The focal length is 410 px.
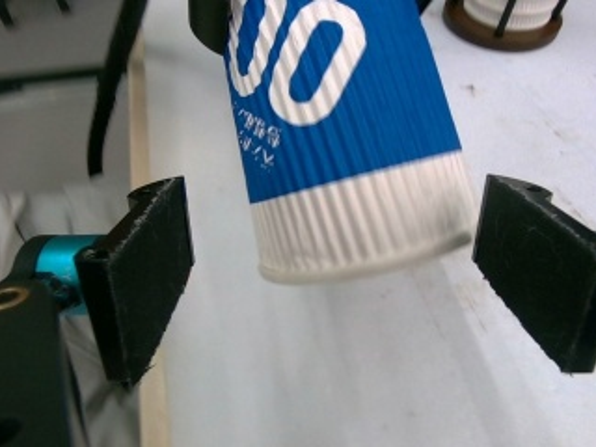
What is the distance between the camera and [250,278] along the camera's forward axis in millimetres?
232

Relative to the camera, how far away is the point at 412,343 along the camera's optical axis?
20.8cm

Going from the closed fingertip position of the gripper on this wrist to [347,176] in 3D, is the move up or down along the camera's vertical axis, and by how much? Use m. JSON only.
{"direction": "up", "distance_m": 0.019}

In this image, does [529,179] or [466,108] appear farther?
[466,108]

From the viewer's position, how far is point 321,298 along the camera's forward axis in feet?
0.73

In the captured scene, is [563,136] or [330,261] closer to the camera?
[330,261]

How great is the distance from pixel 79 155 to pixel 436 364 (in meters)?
1.16

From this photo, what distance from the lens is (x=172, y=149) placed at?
0.29 meters

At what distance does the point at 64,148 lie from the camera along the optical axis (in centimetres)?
113.7

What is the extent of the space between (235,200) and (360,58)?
172 millimetres

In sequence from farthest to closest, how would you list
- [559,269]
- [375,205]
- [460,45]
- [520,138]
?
[460,45]
[520,138]
[375,205]
[559,269]

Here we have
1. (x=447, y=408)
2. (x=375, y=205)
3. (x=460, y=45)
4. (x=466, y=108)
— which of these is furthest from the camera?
(x=460, y=45)

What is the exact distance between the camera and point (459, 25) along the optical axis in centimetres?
36.8

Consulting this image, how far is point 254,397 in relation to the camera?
195 millimetres

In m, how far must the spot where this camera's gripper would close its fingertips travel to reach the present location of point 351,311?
0.12

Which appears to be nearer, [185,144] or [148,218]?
[148,218]

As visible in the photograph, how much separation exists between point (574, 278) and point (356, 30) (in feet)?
0.25

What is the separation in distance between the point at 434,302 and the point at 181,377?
0.453ft

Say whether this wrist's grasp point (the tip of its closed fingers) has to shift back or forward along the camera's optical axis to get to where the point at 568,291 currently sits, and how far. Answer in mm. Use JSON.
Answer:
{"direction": "back", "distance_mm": 41}

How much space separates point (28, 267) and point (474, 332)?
7.93 inches

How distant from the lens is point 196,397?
0.20 meters

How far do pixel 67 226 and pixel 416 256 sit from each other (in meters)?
0.34

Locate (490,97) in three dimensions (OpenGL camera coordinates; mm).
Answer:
(154, 101, -321)

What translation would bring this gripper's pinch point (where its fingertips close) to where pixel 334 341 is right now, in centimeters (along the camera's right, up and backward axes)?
(0.9, -5.5, -9.7)

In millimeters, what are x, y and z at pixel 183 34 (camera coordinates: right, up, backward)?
(-108, 179, -383)

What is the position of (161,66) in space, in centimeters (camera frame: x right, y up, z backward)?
(-12.0, 13.8, -35.5)

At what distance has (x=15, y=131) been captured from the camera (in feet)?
3.87
